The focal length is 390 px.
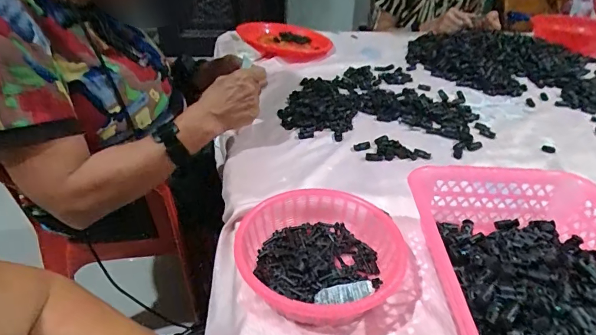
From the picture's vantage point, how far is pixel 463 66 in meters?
0.939

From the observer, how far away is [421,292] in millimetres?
407

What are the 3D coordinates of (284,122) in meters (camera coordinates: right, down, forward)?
(-0.025, -0.082, 0.715)

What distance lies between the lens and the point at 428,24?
1376 millimetres

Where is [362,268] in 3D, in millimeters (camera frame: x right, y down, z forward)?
(71, 111, 428)

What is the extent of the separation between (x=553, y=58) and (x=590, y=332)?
3.056 feet

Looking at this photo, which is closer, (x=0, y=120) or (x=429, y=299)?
(x=429, y=299)

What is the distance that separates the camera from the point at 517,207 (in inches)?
19.04

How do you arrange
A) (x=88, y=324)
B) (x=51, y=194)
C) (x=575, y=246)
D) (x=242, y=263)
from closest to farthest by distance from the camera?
1. (x=88, y=324)
2. (x=242, y=263)
3. (x=575, y=246)
4. (x=51, y=194)

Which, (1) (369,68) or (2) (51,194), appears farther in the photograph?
(1) (369,68)

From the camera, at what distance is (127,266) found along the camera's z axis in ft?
2.386

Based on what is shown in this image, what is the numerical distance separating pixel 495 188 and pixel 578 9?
2.456 m

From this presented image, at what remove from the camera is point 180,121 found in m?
0.555

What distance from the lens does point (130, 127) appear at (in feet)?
1.938

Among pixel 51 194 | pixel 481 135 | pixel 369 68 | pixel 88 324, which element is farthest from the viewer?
pixel 369 68

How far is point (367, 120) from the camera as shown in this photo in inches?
28.37

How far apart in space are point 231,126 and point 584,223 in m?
0.476

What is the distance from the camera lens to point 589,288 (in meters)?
0.359

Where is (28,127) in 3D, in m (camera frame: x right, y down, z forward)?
(-0.332, -0.050, 0.477)

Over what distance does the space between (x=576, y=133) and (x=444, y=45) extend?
0.428 meters

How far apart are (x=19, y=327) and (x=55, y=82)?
37.0 centimetres

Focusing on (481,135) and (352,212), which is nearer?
(352,212)

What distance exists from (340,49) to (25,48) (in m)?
0.777
